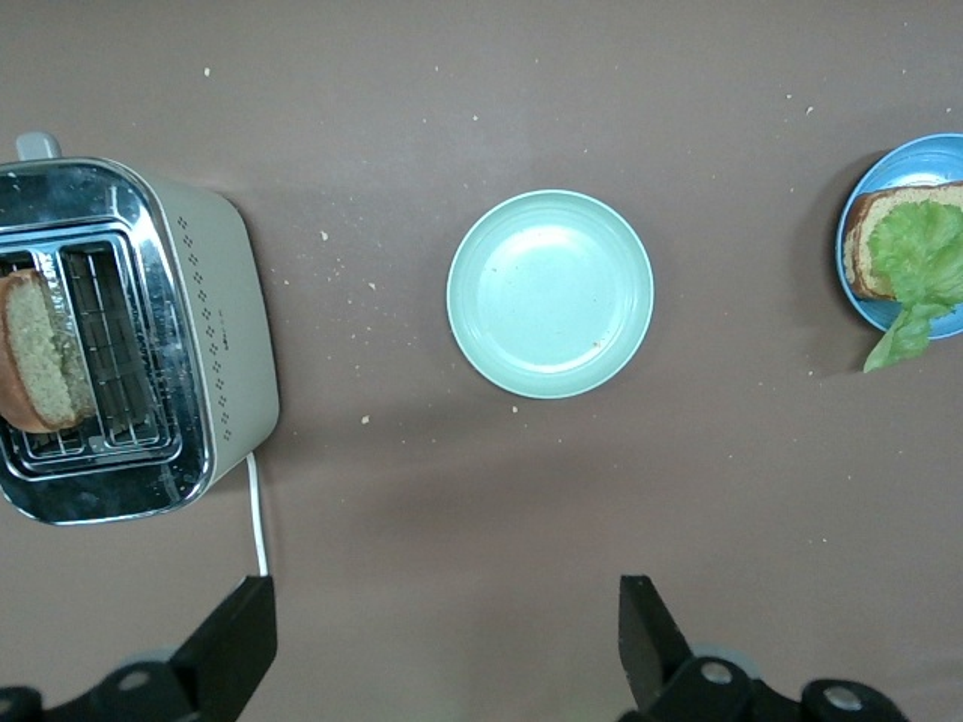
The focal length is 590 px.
**Question:** Would someone who claims the lettuce lies right of the image centre be mistaken?
**Answer:** no

**Question:** To pan the camera from the toaster toward the lettuce, which way should it not turn, left or right?
**Answer:** left

**Question:** If you swept your gaze across the photo from one side edge to the other, which edge, right or left, should you start from to reach the toaster as early as possible?
**Answer:** left

